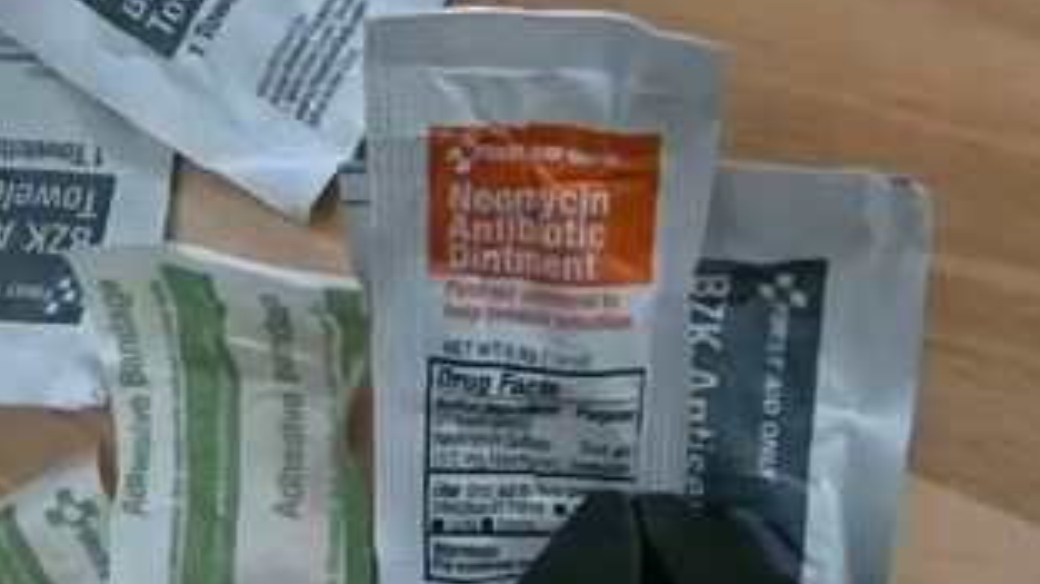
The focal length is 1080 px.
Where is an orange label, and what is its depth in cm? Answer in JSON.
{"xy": [545, 205], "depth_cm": 10.0}
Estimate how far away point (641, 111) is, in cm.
9.7
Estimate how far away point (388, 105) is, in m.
0.099
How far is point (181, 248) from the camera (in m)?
0.127
